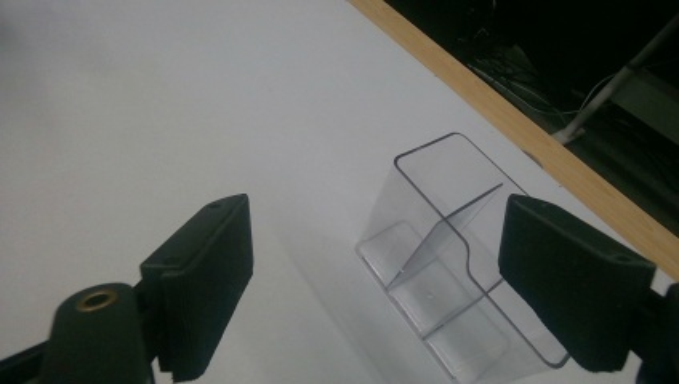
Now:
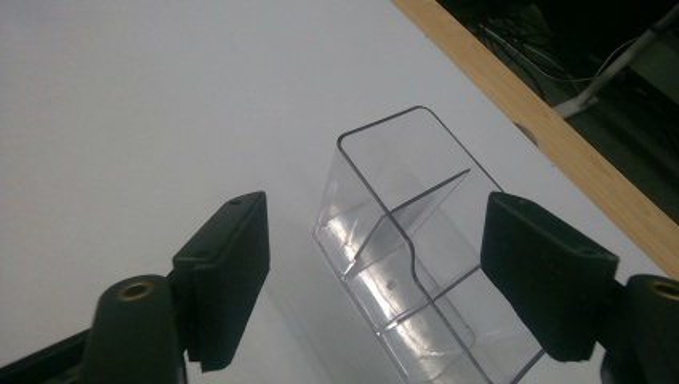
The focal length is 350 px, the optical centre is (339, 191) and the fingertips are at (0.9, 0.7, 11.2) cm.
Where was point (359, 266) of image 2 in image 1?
[403, 277]
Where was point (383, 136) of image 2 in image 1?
[429, 157]
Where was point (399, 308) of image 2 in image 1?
[443, 312]
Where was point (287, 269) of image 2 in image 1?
[335, 282]
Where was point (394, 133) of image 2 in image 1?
[437, 155]
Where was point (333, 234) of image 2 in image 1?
[378, 249]
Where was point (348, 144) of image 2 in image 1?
[403, 164]
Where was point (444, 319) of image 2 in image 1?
[488, 318]
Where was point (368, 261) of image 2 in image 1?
[411, 272]
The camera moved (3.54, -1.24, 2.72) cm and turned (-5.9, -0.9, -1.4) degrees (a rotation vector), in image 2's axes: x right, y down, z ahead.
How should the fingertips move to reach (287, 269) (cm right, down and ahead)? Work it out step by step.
Same point in image 1: (335, 282)
Lens distortion: small
Corrected for the turn = (335, 282) rotated by (5.9, 0.9, 1.4) degrees = (339, 244)
Parallax in x = 339 - 287 = 52 px
Pixels from centre = 339 - 339 = 0 px
Depth = (focal length * move right - pixels from centre * move ahead) / parallax = (350 * 3.54 - 0 * 2.72) / 52 = (1239 - 0) / 52 = 1239 / 52 = 23.8 cm
Right of the camera = (x - centre x) * depth / focal length = (287 - 339) * 23.8 / 350 = -3.5 cm
Down from the camera = (y - centre y) * depth / focal length = (269 - 191) * 23.8 / 350 = 5.3 cm
Offset = (right, down, depth) - fingertips = (-3.5, 5.3, 23.8) - (0.9, 0.7, 11.2) = (-4.4, 4.6, 12.6) cm
Between the fingers? no
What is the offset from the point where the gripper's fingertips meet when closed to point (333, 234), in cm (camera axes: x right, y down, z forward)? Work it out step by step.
Same point in image 1: (378, 249)
Lens distortion: small
Corrected for the turn = (378, 249) rotated by (5.9, 0.9, 1.4) degrees = (382, 214)
Parallax in x = 382 - 333 = 49 px
Pixels from centre = 382 - 339 = 43 px
Depth = (focal length * move right - pixels from centre * move ahead) / parallax = (350 * 3.54 - 43 * 2.72) / 49 = (1239 - 116.96) / 49 = 1122.04 / 49 = 22.9 cm
Right of the camera = (x - centre x) * depth / focal length = (333 - 339) * 22.9 / 350 = -0.4 cm
Down from the camera = (y - centre y) * depth / focal length = (234 - 191) * 22.9 / 350 = 2.8 cm
Offset = (right, down, depth) - fingertips = (-0.4, 2.8, 22.9) - (0.9, 0.7, 11.2) = (-1.3, 2.1, 11.7) cm
Between the fingers? no
